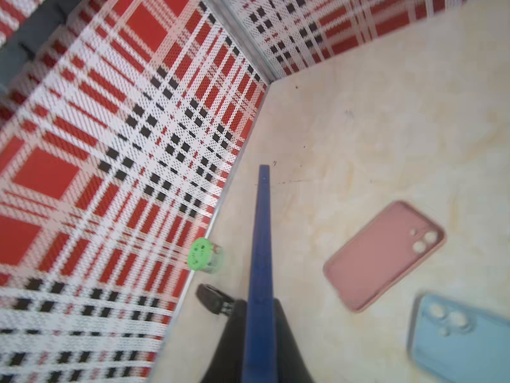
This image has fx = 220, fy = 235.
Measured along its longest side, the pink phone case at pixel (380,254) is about 15 centimeters.
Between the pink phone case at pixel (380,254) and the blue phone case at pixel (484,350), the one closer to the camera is the blue phone case.
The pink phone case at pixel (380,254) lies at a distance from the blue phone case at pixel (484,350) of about 12 centimeters.
